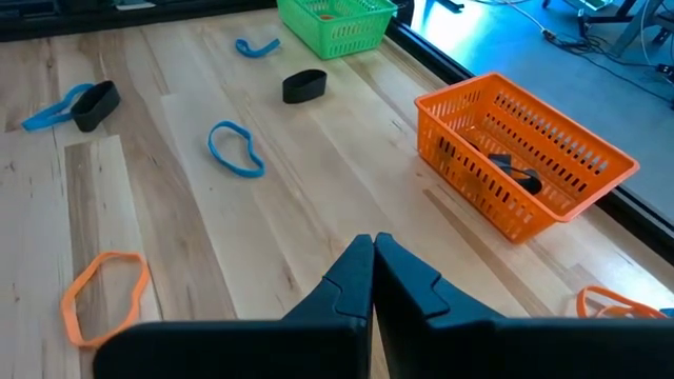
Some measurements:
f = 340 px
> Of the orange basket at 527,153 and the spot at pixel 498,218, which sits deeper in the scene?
The orange basket at 527,153.
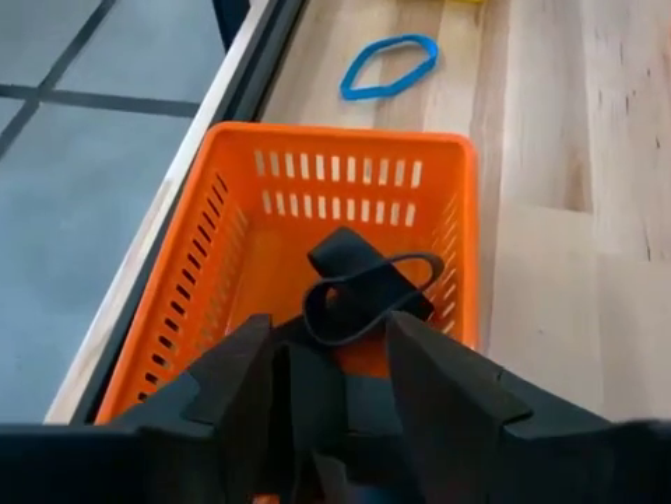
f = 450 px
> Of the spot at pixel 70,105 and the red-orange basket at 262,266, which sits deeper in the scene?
The spot at pixel 70,105.
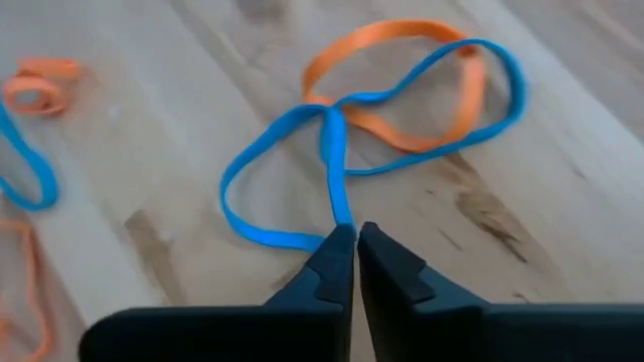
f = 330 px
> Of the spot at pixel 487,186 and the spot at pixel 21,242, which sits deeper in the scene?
The spot at pixel 21,242.
